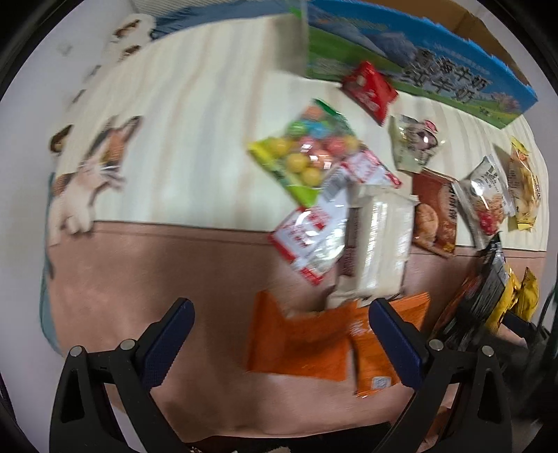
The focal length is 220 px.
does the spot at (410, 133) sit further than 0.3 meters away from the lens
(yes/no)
No.
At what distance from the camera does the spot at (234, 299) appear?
0.163 meters.
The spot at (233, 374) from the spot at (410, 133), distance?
0.277 meters.
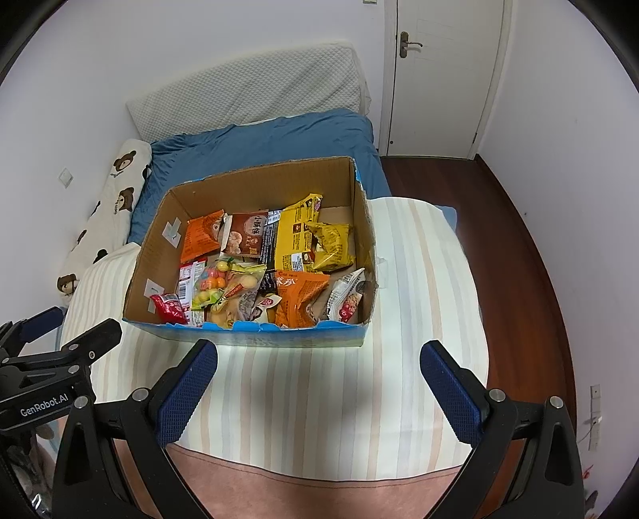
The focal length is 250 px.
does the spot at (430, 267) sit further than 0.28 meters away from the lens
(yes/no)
Yes.
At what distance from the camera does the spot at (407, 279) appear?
0.346 meters.
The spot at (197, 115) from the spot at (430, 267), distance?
1.653 meters.
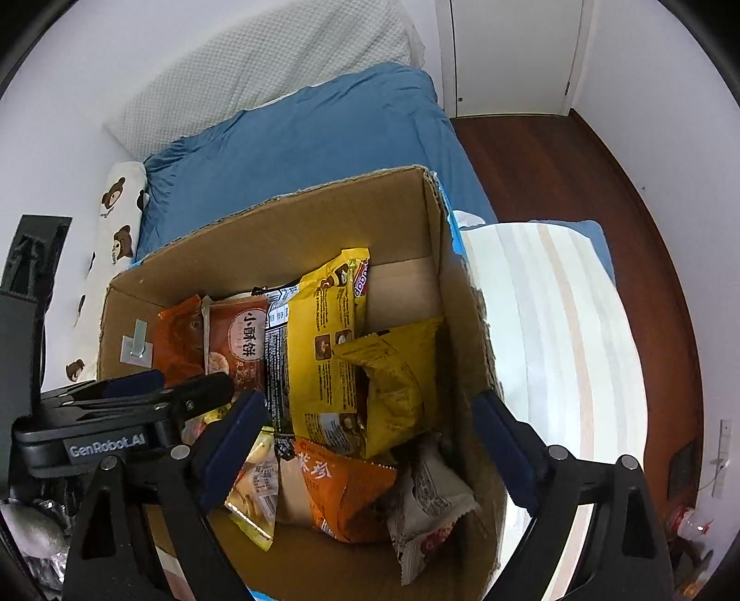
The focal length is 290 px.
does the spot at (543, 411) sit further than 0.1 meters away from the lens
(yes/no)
Yes.
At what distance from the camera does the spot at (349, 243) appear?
0.209 meters.
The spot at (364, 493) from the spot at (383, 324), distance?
0.131 meters.
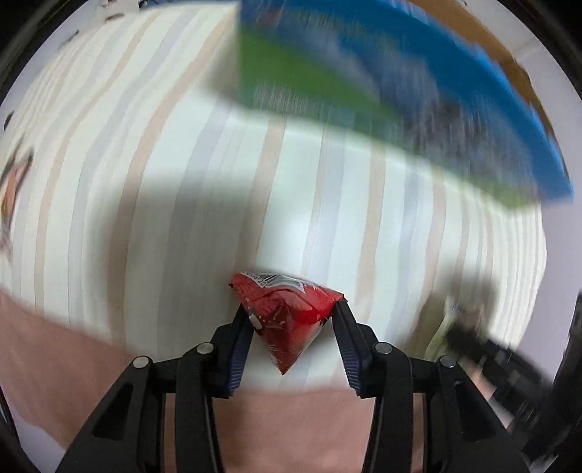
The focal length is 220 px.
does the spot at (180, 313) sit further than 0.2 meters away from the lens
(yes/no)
No.
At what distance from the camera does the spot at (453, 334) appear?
0.126 meters.
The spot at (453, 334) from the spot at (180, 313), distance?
0.190 meters.
